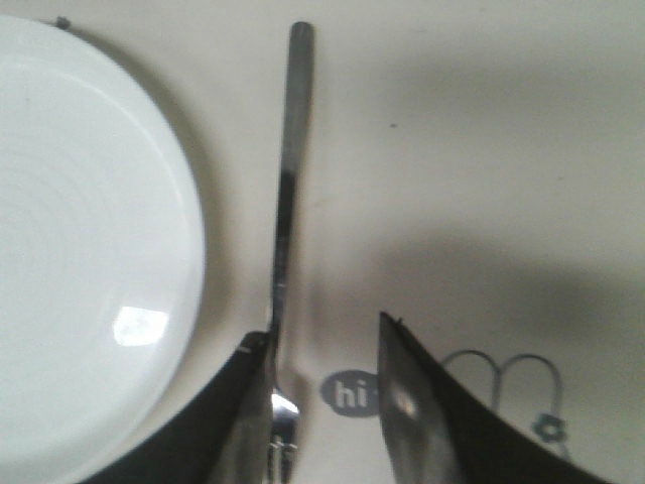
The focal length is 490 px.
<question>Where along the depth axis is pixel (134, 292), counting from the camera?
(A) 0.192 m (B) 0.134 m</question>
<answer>(A)</answer>
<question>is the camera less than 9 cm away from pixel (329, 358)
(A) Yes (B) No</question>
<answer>(B)</answer>
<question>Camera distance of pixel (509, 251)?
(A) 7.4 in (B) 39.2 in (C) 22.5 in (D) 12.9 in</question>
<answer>(A)</answer>
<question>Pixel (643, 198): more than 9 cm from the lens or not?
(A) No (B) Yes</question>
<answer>(B)</answer>
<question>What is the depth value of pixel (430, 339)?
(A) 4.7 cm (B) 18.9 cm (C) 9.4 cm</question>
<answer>(B)</answer>
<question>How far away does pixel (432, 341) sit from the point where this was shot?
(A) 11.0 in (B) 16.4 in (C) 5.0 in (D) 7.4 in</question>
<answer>(D)</answer>
